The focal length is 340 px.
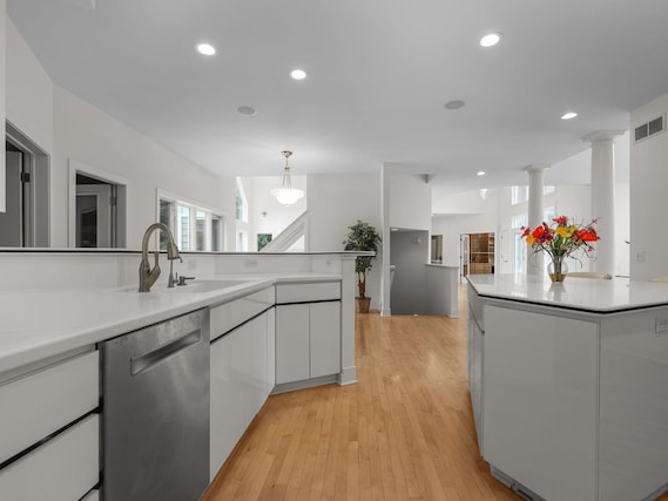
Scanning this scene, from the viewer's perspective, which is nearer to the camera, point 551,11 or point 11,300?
point 11,300

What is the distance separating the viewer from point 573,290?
5.99 ft

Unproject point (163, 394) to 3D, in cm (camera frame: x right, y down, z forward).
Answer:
(-54, 46, 109)

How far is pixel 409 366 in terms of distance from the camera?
134 inches

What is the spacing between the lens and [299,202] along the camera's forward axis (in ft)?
44.3

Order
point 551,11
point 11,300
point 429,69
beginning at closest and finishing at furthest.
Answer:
1. point 11,300
2. point 551,11
3. point 429,69

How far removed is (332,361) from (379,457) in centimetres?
100

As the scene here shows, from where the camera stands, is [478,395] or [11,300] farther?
[478,395]

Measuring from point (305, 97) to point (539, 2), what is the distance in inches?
83.5

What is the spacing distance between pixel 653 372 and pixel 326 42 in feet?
9.04

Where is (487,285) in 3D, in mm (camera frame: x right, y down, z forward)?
(902, 206, 2008)

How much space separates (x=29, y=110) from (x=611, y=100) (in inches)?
215

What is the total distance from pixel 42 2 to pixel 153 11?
2.19ft

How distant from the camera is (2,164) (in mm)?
1442

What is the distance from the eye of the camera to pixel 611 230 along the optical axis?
4.60 meters

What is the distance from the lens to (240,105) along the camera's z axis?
3.76m

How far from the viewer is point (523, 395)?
147 centimetres

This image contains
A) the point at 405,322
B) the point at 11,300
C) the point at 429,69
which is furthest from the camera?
the point at 405,322

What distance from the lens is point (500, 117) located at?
4062 mm

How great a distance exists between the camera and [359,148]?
534cm

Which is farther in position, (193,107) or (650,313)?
(193,107)

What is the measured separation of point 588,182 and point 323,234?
21.3 ft

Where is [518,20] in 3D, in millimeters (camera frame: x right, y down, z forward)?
(1259, -1570, 2337)
